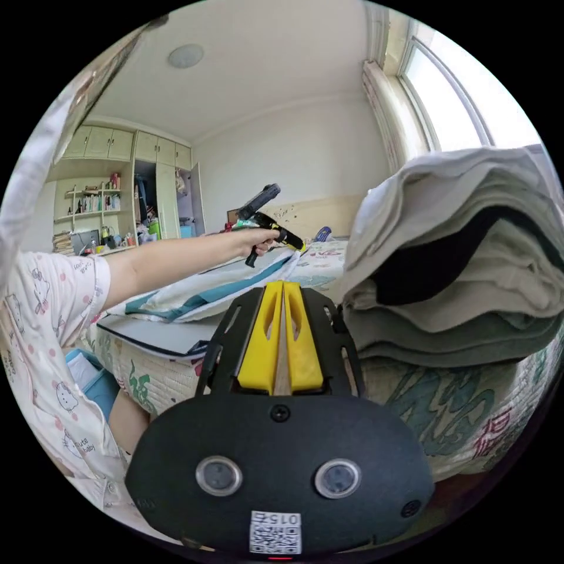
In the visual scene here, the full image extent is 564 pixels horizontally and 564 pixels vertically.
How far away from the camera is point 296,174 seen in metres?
2.51

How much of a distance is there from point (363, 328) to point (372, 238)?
0.12m

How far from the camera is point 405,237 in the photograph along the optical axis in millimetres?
122

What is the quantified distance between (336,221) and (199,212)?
286.2 cm

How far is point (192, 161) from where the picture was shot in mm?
2934

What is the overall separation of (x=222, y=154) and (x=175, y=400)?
3995mm

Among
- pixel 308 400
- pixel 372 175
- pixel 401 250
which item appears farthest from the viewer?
pixel 372 175

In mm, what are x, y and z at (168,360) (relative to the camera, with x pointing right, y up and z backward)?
(-224, -147, -269)

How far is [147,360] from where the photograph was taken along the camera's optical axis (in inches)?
11.14

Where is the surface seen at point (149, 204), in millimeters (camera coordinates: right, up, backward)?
(-2579, 1624, -2434)

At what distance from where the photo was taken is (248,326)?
0.271ft

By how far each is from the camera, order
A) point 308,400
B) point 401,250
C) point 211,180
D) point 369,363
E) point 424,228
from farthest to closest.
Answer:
point 211,180, point 369,363, point 401,250, point 424,228, point 308,400

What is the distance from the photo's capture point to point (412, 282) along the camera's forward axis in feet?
0.46

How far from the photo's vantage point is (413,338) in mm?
158

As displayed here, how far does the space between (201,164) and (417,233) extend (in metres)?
4.30

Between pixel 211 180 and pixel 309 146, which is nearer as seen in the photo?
pixel 309 146

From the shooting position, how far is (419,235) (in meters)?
0.11

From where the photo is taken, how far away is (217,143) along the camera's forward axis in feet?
8.71

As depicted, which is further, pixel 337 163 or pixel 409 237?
pixel 337 163

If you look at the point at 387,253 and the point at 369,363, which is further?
the point at 369,363

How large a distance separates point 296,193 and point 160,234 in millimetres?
2609

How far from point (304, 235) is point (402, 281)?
2685 mm

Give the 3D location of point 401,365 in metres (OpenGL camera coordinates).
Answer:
(0.163, -0.106, -0.174)
